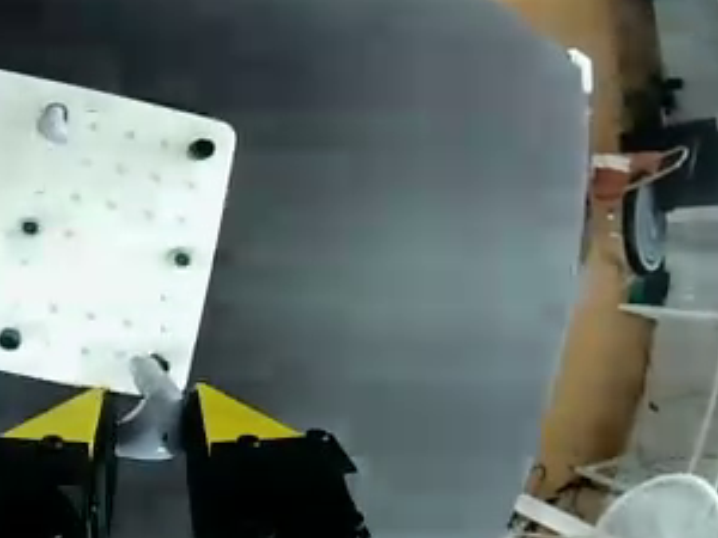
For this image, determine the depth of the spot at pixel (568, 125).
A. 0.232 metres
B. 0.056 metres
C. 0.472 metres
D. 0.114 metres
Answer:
C. 0.472 metres
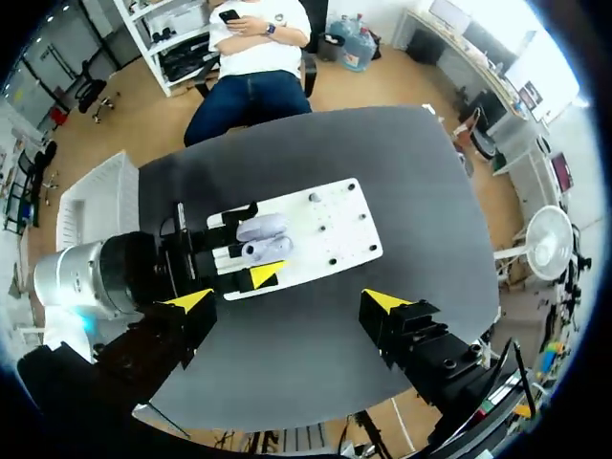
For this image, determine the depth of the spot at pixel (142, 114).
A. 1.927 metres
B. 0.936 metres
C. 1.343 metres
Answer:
C. 1.343 metres
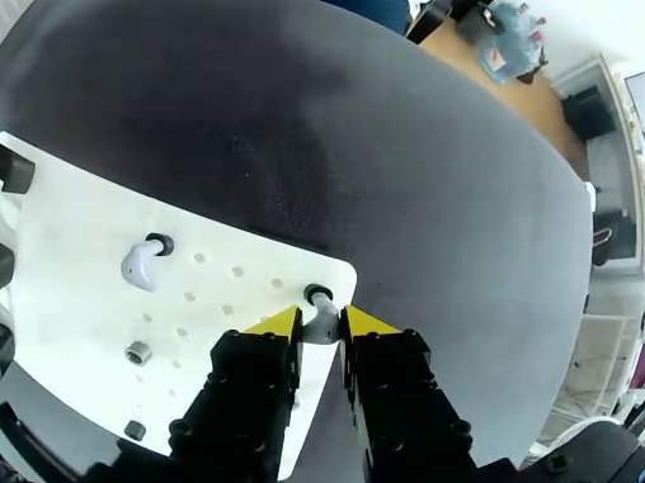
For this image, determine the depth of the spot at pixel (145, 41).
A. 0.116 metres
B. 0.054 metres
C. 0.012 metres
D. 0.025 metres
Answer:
A. 0.116 metres
